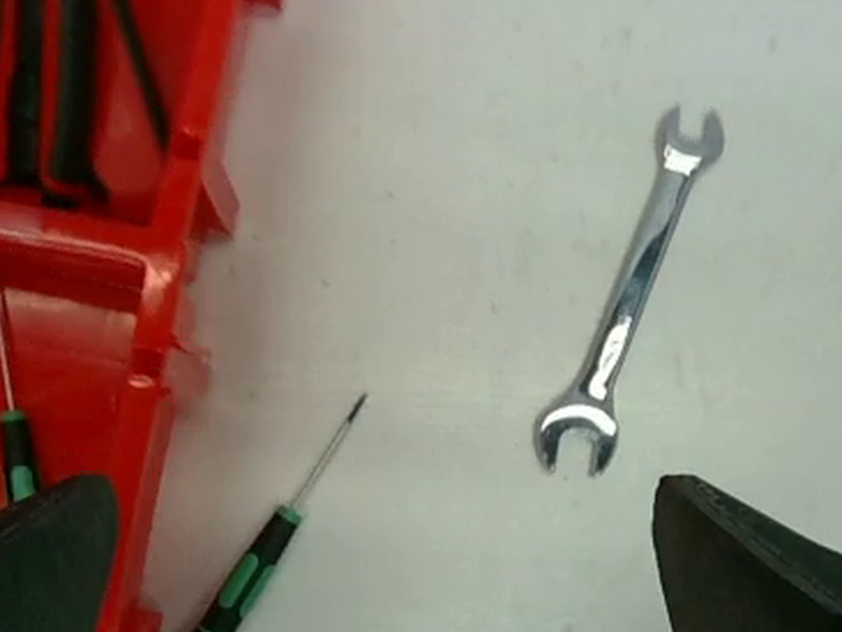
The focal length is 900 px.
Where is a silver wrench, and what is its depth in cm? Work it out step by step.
Location: (587, 404)
Endpoints: (577, 431), (682, 137)
Span in pixels = √((682 − 577)² + (431 − 137)²) = 312 px
Actual span ≈ 12.1 cm
Depth = focal length × actual span ÷ span in pixels = 900 × 12.1 ÷ 312 = 34.9 cm
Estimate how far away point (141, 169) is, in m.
0.313
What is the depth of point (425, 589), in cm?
32.5
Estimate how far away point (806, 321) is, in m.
0.342
